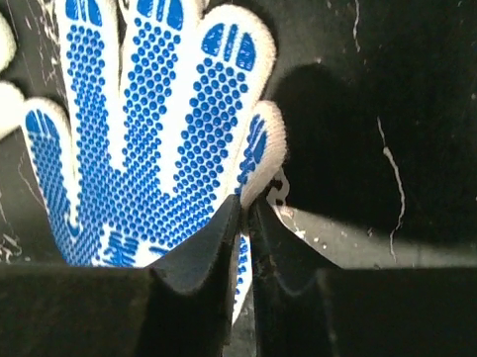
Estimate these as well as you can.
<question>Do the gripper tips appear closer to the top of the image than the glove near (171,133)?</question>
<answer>No.</answer>
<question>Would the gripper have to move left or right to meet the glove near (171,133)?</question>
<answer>From what I can see, left.</answer>
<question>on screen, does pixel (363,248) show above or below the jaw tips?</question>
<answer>In the image, pixel (363,248) is below the jaw tips.</answer>
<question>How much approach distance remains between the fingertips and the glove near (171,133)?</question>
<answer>0.9 in or so.</answer>
